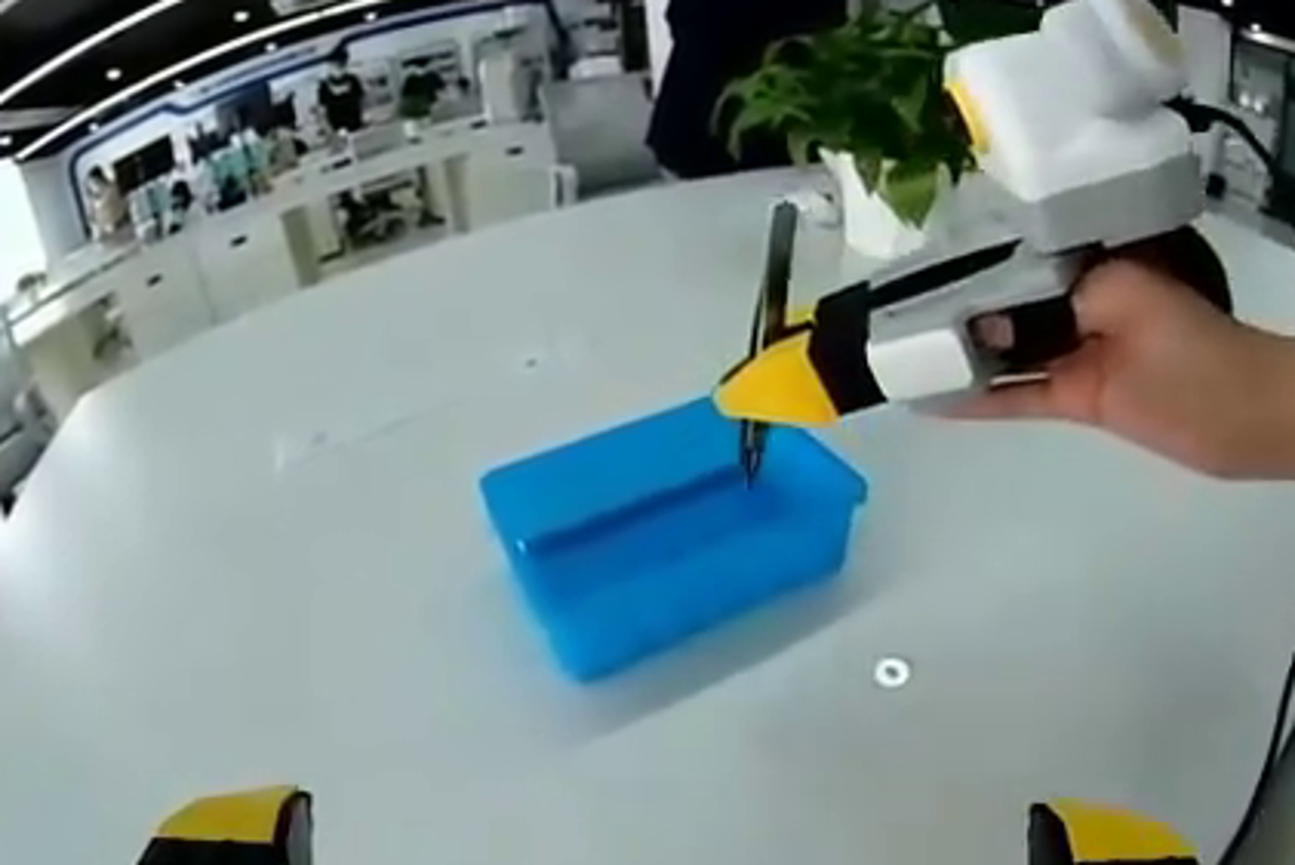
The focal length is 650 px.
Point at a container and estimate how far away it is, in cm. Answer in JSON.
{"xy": [635, 534], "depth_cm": 37.2}
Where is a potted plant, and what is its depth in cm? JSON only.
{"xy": [856, 96], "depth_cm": 57.1}
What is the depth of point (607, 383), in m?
0.520
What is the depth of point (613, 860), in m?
0.225
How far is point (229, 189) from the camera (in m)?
3.528
